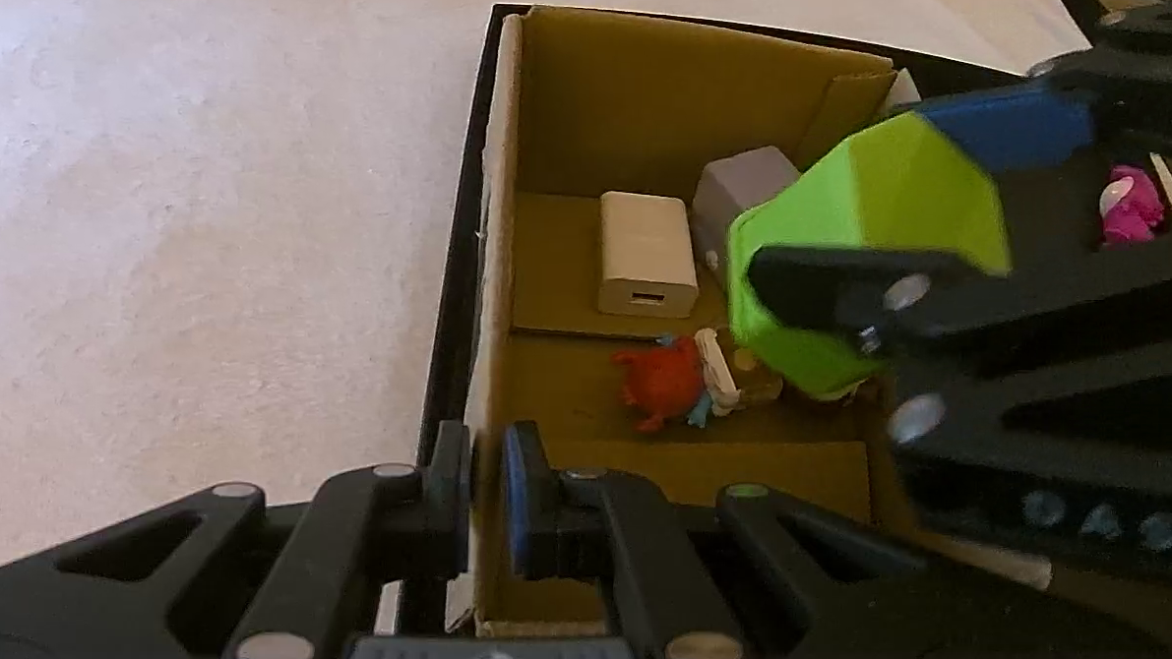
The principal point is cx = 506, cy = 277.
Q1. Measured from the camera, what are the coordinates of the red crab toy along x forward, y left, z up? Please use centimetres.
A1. 25.3, -5.9, -4.1

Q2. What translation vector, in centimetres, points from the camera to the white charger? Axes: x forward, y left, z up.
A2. 27.8, -6.0, 0.5

